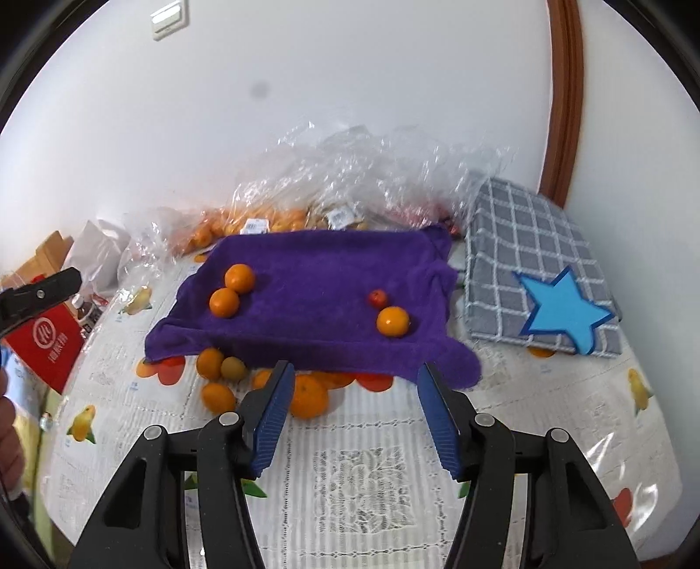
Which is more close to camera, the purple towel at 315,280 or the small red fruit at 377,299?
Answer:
The small red fruit.
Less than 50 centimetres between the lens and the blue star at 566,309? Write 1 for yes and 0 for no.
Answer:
1
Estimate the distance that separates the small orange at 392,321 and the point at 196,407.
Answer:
23.1 centimetres.
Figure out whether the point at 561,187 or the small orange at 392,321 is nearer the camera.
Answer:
The small orange at 392,321.
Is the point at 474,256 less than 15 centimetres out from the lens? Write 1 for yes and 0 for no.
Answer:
0
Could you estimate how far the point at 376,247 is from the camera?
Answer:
39.4 centimetres.
